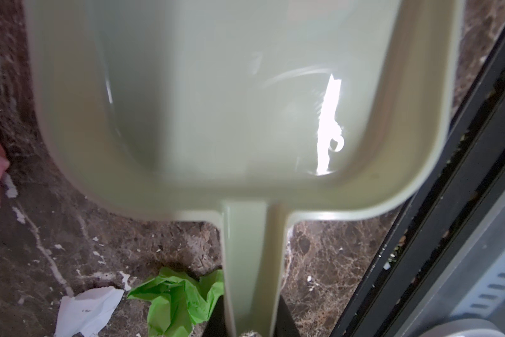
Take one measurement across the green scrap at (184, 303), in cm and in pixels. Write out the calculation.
Physical size ≈ 4.4 cm
Opposite edges: (160, 269), (198, 323)
Size in pixels = sqrt((198 - 160)^2 + (323 - 269)^2) = 66 px
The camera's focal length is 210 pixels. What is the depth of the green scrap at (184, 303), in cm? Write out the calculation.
Depth = focal length * physical size / size in pixels = 210 * 4.4 / 66 = 14.0 cm
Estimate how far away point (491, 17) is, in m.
0.10
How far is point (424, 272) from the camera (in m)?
0.17
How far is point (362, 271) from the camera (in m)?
0.17
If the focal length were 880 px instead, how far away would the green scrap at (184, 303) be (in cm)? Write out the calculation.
Depth = focal length * physical size / size in pixels = 880 * 4.4 / 66 = 58.7 cm
